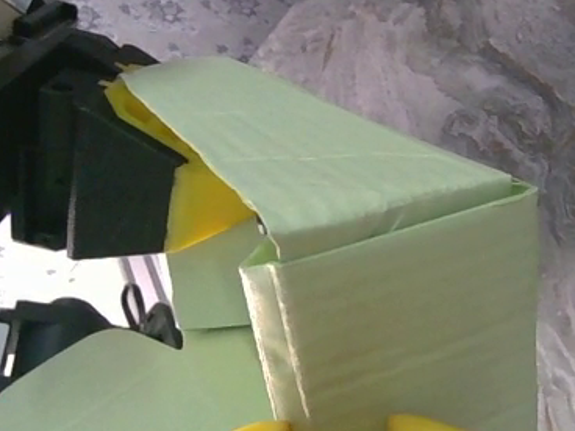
Using depth, how far is the box at (410, 294) from the spot at (197, 200) (centimetres)? No need to be exact.
Answer: 13
Measure how far the spot at (524, 227) and the spot at (280, 136) are from each other. Give it in centimetres. No need to be exact.
Answer: 5
Of the box at (410, 294) and the spot at (197, 200), which lies nearer to the camera?
Answer: box at (410, 294)
Find out if the spot at (524, 227) is farther than 5 cm from the camera
Reply YES or NO.
Answer: YES
At what distance from the camera does the spot at (205, 350) appear (centimetres)? No need to be exact.
Answer: 21
Quick one: depth of the spot at (374, 333) (centimetres)? No need to be exact.
Answer: 8
For the spot at (177, 0) and the spot at (200, 220), which is farther from the camera?
Answer: spot at (177, 0)
At what distance from the camera does the spot at (280, 136) appear (centimetres)? No need to be exact.
Answer: 12
